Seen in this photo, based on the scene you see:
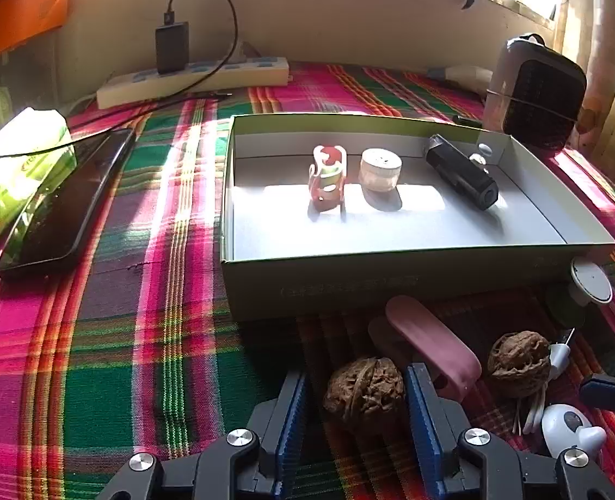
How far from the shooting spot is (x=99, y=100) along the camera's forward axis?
34.8 centimetres

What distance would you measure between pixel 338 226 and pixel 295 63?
0.417m

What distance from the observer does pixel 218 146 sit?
10.21 inches

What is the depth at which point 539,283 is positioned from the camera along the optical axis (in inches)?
6.61

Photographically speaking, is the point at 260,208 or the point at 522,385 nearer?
the point at 522,385

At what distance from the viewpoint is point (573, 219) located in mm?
193

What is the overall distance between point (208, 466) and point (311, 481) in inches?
2.02

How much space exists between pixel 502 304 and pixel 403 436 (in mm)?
96

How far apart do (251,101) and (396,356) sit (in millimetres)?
310

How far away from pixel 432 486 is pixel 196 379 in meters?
0.097

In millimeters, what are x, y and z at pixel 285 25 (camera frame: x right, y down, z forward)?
(-49, -364, 455)

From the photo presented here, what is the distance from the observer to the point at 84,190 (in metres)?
0.200

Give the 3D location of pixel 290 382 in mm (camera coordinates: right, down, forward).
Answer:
(-6, 42, 102)

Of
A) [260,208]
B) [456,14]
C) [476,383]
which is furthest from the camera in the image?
[456,14]

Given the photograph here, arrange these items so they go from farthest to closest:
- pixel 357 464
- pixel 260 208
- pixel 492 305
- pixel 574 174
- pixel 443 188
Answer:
pixel 574 174 → pixel 443 188 → pixel 260 208 → pixel 492 305 → pixel 357 464

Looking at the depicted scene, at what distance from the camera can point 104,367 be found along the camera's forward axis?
0.123 metres

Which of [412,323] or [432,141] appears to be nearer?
[412,323]

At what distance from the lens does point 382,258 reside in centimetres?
12.7

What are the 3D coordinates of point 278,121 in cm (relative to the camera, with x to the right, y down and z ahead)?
(-2.2, -9.2, 22.8)

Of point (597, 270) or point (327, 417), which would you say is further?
point (597, 270)

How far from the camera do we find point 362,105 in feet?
1.178

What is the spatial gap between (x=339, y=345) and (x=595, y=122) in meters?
0.577

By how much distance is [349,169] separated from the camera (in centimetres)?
23.8
